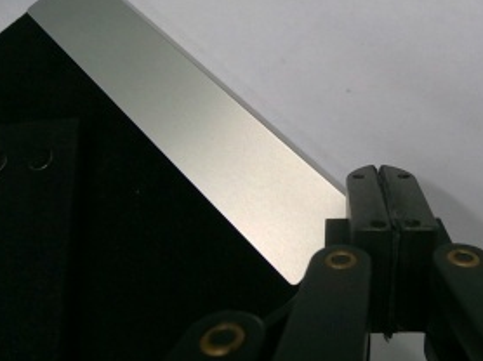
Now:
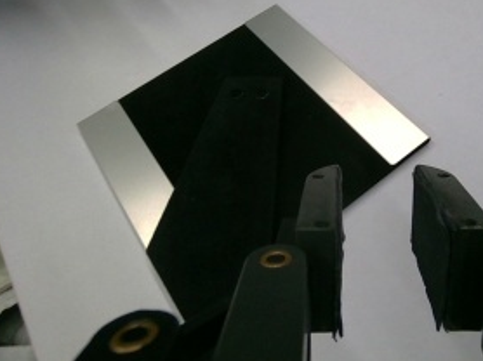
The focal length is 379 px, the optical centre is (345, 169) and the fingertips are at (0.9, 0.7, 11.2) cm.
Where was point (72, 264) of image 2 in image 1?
out of view
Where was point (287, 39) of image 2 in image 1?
[100, 31]
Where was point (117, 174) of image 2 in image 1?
out of view
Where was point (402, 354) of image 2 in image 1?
out of view
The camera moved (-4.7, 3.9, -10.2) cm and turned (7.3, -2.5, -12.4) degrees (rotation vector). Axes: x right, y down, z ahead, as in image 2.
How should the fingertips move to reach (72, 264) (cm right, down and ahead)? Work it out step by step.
Match in image 1: out of view, so can't triangulate
Depth: about 20.4 cm
Right of the camera: about -14.9 cm
Down from the camera: about 5.2 cm
From the fingertips = (right, down, depth) - fingertips = (-14.9, 5.2, 20.4) - (0.9, 0.7, 11.2) = (-15.8, 4.5, 9.2) cm
Would closing now pinch that exact spot? no
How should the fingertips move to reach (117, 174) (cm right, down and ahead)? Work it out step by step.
Match in image 1: out of view, so can't triangulate
Depth: about 22.7 cm
Right of the camera = (x - centre x) * depth / focal length = (117 - 345) * 22.7 / 379 = -13.7 cm
Down from the camera = (y - centre y) * depth / focal length = (174 - 169) * 22.7 / 379 = 0.3 cm
From the fingertips = (right, down, depth) - fingertips = (-13.7, 0.3, 22.7) - (0.9, 0.7, 11.2) = (-14.6, -0.4, 11.5) cm
Would closing now pinch that exact spot? no
